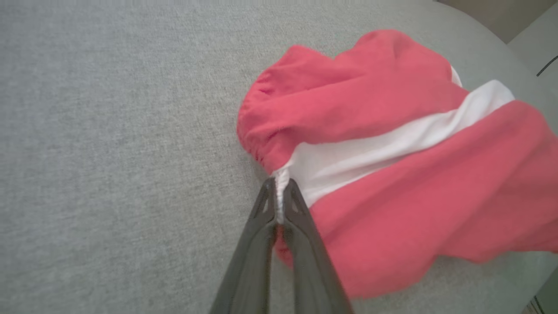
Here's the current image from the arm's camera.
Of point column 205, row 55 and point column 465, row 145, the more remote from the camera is point column 205, row 55.
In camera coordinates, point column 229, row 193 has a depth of 0.114 m.
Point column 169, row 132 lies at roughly 0.118 m from the camera.
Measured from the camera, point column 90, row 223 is 0.092 m away.
